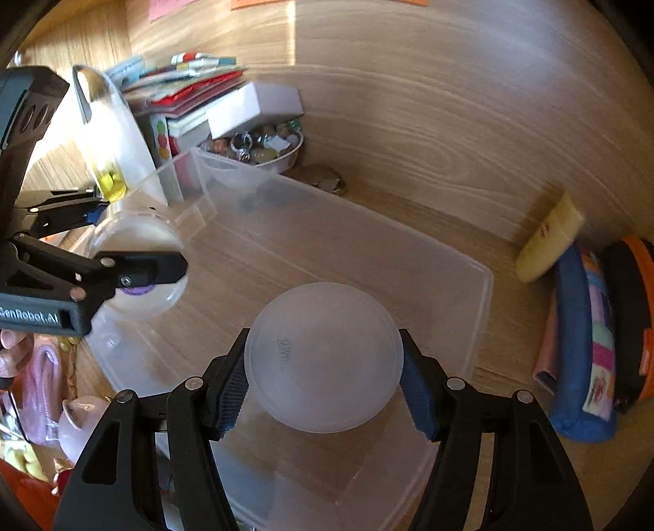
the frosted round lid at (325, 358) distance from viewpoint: 0.095 m
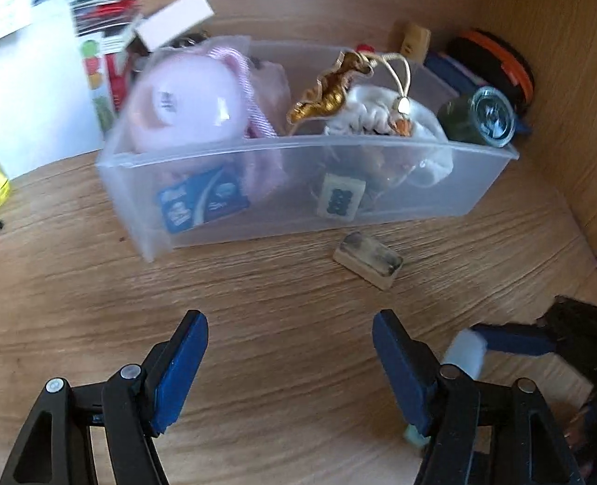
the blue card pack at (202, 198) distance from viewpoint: 0.141 m
